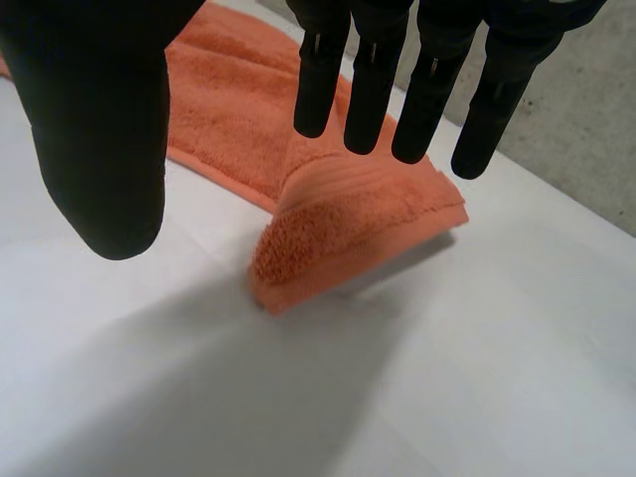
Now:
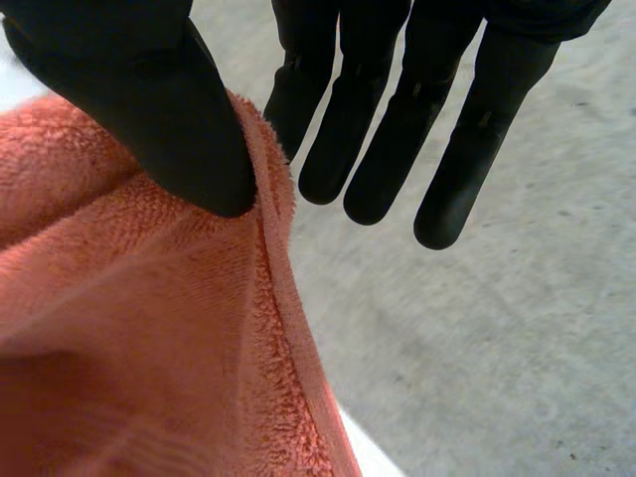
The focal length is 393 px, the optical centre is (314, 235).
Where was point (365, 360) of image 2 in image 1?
[634, 153]
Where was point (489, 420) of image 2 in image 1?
out of view
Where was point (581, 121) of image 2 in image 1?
out of view
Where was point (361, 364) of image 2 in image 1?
[628, 159]
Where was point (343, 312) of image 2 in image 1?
[596, 101]
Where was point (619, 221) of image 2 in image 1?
out of view
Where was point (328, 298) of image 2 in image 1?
[572, 90]
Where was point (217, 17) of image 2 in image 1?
out of view
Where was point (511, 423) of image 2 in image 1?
out of view
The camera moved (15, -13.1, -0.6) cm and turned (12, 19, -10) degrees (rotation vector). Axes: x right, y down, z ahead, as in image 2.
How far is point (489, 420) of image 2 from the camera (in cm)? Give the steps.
Same point in image 1: out of view, so can't triangulate
Depth ~ 57.4 cm
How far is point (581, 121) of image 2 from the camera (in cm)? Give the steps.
Same point in image 1: out of view, so can't triangulate
Depth ~ 52.2 cm
